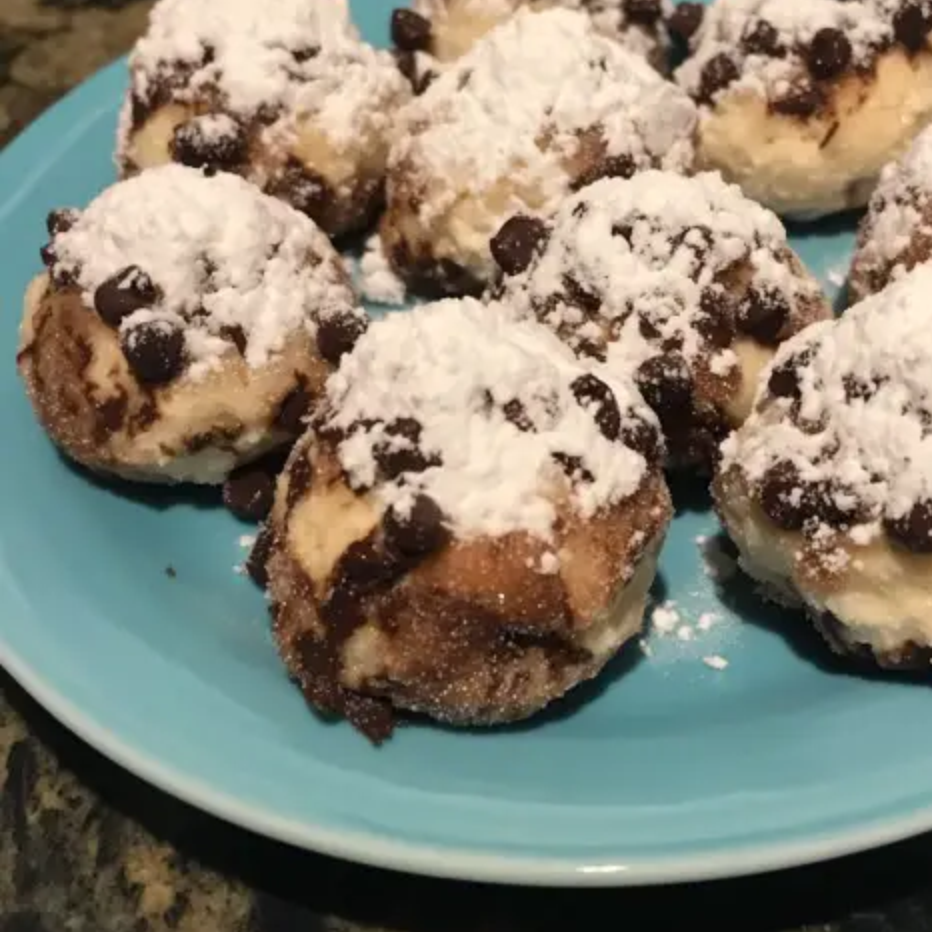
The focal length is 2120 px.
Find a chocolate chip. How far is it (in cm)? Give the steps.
Position in the image: (209, 143)
Edges: (169, 145), (247, 141)
Size in the image = sqrt((247 - 169)**2 + (145 - 141)**2) = 78 px
Physical size ~ 1.1 cm
Distance = focal length * physical size / size in the image = 2120 * 1.1 / 78 = 29.9 cm
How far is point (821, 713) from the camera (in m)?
0.253
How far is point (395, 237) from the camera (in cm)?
31.7
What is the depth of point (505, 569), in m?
0.245
